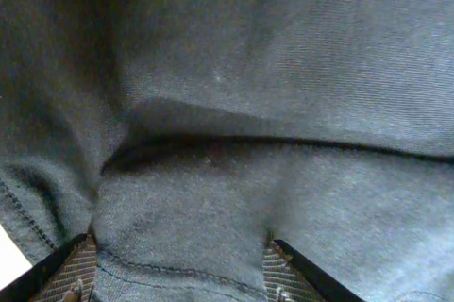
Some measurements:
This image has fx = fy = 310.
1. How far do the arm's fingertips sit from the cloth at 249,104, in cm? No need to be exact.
5 centimeters away.
